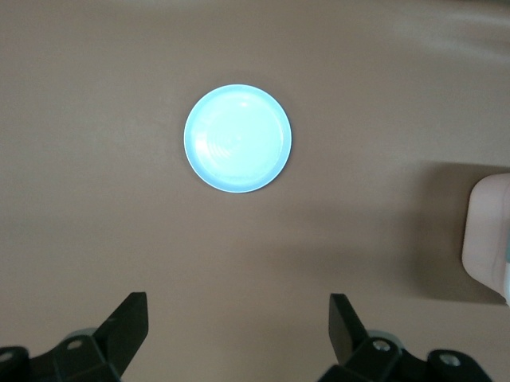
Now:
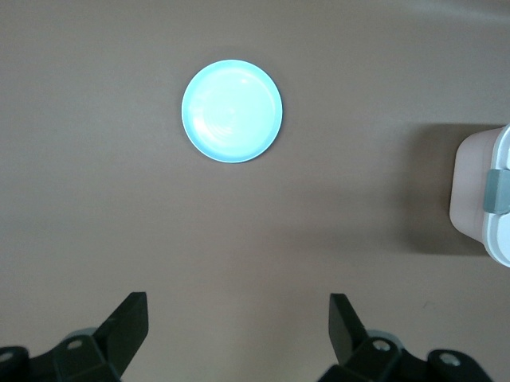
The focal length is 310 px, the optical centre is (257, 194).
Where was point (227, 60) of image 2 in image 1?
[236, 84]
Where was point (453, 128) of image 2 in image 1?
[467, 168]
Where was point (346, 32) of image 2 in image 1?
[360, 64]
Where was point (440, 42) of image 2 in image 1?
[456, 80]
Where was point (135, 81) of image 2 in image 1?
[136, 100]
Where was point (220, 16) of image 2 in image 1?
[231, 39]
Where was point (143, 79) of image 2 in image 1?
[145, 98]
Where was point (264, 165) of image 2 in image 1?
[269, 196]
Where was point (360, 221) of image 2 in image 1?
[367, 261]
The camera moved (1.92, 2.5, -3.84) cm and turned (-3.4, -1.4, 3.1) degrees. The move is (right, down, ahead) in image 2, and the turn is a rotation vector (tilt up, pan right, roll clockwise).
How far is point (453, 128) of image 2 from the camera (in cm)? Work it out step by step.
In image 1: (467, 168)
Lens distortion: small
Without the rotation = (467, 168) rotated by (3.4, 1.4, -3.1) degrees = (478, 137)
Parallax in x = 478 - 453 = 25 px
Pixels from centre = 478 - 257 = 221 px
Depth = (focal length · move right - pixels from centre · move ahead) / parallax = (310 · 1.92 - 221 · (-3.84)) / 25 = (595.2 - (-848.64)) / 25 = 1443.84 / 25 = 57.8 cm
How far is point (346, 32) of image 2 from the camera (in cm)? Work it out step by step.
In image 1: (360, 64)
Lens distortion: small
Without the rotation = (360, 64) rotated by (3.4, 1.4, -3.1) degrees = (364, 35)
Parallax in x = 364 - 346 = 18 px
Pixels from centre = 364 - 257 = 107 px
Depth = (focal length · move right - pixels from centre · move ahead) / parallax = (310 · 1.92 - 107 · (-3.84)) / 18 = (595.2 - (-410.88)) / 18 = 1006.08 / 18 = 55.9 cm
